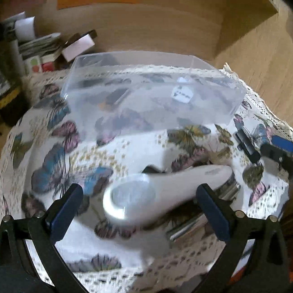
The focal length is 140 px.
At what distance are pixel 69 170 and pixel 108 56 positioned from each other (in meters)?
0.214

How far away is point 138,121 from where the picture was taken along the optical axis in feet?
0.533

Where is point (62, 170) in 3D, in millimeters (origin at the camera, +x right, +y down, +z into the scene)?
(-95, 27, 134)

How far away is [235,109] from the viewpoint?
20.1 centimetres

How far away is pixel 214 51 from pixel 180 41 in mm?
160

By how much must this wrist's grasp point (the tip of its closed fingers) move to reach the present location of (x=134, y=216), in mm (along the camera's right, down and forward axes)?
(-1, 16, -42)

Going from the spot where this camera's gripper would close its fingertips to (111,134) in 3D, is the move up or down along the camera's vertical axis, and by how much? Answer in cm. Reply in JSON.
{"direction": "up", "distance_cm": 4.8}

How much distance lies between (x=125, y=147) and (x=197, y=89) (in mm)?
112

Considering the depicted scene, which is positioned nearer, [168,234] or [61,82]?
[168,234]

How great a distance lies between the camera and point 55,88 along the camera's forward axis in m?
0.219

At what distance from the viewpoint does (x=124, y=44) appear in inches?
12.00

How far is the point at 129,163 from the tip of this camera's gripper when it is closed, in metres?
0.029

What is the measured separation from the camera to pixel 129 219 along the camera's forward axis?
8.8 centimetres

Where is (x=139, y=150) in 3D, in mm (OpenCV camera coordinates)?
(-8, 4, 166)

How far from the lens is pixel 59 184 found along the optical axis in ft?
0.404

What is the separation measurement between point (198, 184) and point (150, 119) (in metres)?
0.095

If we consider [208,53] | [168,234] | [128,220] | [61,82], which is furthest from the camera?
[208,53]

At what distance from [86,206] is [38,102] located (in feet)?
0.701

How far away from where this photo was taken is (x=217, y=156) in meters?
0.176

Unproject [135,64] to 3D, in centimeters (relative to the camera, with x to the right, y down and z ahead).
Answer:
(-2.0, -17.3, 25.3)

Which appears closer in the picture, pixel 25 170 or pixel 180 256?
pixel 180 256

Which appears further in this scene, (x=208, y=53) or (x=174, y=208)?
(x=208, y=53)

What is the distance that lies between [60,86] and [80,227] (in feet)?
0.858

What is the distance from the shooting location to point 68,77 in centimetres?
12.7

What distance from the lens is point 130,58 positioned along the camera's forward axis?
236 millimetres

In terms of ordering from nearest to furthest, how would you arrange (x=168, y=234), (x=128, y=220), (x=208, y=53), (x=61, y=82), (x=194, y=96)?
1. (x=128, y=220)
2. (x=168, y=234)
3. (x=194, y=96)
4. (x=61, y=82)
5. (x=208, y=53)

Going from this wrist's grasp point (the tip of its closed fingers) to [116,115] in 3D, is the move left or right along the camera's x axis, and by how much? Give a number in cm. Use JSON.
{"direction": "left", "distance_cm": 2.5}
